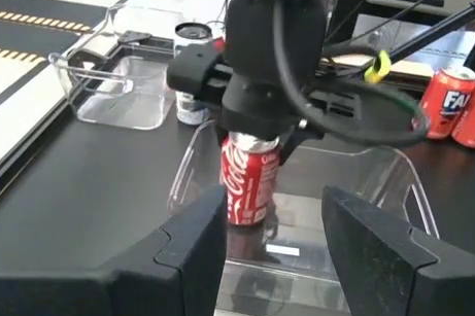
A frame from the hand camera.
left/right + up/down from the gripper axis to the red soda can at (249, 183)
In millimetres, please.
You'd move 14 mm left and 113 mm down.
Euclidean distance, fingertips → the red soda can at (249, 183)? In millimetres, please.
Estimated at 256 mm.
